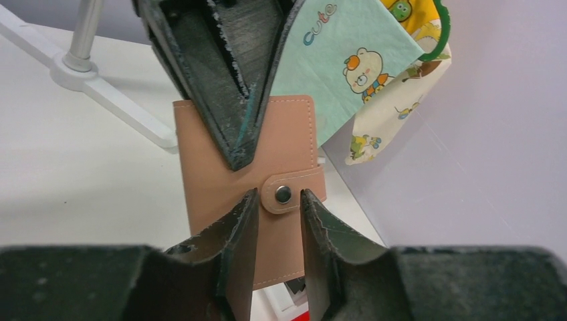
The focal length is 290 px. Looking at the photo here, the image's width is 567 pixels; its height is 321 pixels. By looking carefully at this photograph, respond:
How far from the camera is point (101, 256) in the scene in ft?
0.11

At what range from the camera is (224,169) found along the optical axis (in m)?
0.15

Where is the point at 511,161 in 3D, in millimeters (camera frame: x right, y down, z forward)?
(443, 0, 552)

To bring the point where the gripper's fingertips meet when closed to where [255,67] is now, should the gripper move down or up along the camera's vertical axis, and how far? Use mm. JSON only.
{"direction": "up", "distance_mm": 62}

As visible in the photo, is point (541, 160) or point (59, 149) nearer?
point (59, 149)

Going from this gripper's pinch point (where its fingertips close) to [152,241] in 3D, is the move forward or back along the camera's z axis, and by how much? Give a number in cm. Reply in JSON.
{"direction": "forward", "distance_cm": 22.6}

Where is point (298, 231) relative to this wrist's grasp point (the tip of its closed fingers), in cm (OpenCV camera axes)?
(1.1, 2.2, 1.4)

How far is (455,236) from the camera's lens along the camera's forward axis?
2.064 feet

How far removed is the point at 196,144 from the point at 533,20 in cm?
65.9

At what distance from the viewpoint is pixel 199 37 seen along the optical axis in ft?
0.43

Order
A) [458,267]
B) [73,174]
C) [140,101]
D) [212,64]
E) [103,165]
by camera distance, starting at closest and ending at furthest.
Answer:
[458,267], [212,64], [73,174], [103,165], [140,101]

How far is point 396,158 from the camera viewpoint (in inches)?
27.39

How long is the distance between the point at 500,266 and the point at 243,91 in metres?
0.12

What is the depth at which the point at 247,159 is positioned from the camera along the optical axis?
0.476ft

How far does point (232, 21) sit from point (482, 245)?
683mm

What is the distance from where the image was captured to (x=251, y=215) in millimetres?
111

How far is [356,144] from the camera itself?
0.55 m

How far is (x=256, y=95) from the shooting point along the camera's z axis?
143mm

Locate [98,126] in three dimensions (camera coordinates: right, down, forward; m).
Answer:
(-0.271, -0.052, 0.423)

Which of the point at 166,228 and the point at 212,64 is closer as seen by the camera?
the point at 212,64

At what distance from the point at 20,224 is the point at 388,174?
677mm

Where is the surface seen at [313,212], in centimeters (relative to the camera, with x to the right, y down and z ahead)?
(1.2, 1.9, 10.8)

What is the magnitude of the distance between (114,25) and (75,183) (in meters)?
0.36

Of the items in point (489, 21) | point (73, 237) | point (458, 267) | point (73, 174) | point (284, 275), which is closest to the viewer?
point (458, 267)

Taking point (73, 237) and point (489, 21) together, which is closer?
point (73, 237)

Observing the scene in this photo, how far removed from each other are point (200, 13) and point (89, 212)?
0.33m

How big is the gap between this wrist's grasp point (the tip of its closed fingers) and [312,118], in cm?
4.6
